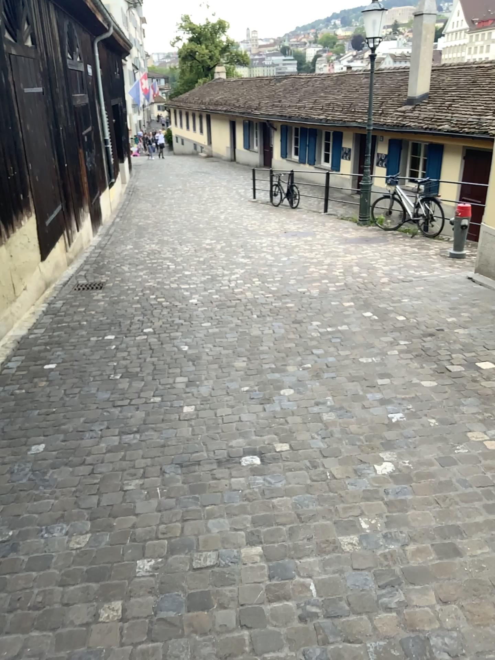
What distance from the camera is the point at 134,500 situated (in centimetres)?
255

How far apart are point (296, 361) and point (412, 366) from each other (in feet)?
2.73

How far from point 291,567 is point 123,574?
634mm

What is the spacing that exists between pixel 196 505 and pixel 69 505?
590mm

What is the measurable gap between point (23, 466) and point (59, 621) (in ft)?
3.89

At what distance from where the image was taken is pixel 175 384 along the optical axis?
3852mm

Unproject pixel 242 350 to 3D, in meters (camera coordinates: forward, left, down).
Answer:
(4.40, 0.03, 0.22)

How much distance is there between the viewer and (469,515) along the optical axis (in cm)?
228

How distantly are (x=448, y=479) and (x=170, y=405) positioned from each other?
5.73ft

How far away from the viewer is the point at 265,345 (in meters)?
4.48

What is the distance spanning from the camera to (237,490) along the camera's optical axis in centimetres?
258

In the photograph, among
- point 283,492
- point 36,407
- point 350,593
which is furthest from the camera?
point 36,407

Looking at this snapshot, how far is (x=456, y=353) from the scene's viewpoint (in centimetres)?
404

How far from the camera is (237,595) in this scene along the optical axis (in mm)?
1956

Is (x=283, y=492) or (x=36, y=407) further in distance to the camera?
(x=36, y=407)

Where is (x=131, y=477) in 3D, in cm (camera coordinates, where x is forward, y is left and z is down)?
(274, 57, 77)

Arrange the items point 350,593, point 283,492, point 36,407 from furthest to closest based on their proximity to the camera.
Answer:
point 36,407, point 283,492, point 350,593

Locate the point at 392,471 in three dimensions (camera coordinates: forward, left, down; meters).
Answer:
(2.62, -0.69, 0.71)

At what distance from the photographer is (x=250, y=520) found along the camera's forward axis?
2.35m

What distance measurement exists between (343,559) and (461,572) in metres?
0.42

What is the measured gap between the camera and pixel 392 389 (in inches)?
139
